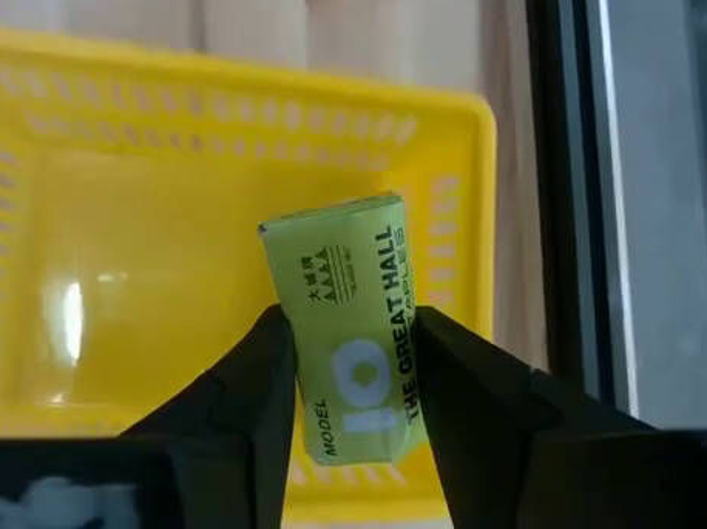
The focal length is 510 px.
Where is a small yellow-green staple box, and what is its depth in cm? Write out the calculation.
Position in the image: (346, 307)
Endpoints: (328, 206), (384, 461)
Size in pixels = √((384 - 328)² + (461 - 206)²) = 261 px
Physical size ≈ 5.4 cm
Depth = focal length · physical size / size in pixels = 510 · 5.4 / 261 = 10.6 cm
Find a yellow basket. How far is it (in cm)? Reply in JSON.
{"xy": [56, 283], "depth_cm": 16.9}
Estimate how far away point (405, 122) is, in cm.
14.8
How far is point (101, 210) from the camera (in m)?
0.173
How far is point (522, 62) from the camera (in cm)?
21.5
